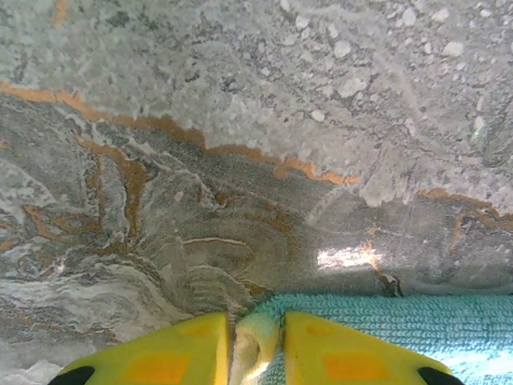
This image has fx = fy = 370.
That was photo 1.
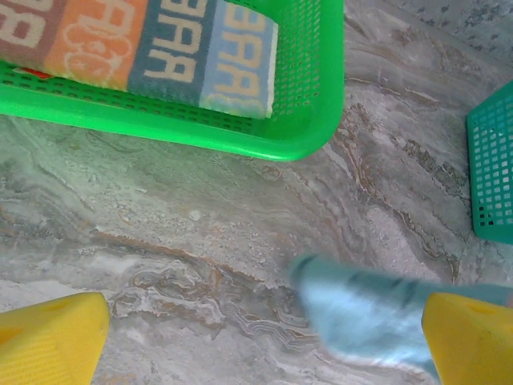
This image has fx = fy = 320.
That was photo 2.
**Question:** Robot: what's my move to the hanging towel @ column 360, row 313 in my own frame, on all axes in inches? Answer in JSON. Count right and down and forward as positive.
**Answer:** {"right_in": 3.6, "down_in": 6.1, "forward_in": 5.8}

